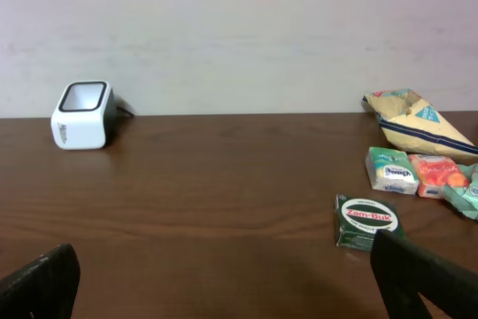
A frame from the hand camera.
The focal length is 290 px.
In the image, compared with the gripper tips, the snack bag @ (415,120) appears higher.
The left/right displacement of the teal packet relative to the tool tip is 31.4 cm to the right.
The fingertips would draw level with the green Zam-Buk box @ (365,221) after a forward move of 17.8 cm.
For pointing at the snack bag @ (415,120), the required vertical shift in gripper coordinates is down.
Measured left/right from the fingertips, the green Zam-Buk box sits 15.6 cm to the right.
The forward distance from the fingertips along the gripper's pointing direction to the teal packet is 23.1 cm.
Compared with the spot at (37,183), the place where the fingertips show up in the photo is lower.
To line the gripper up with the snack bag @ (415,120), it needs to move 28.2 cm to the right.
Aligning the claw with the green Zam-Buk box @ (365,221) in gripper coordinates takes 15.6 cm to the right and 11.5 cm down.
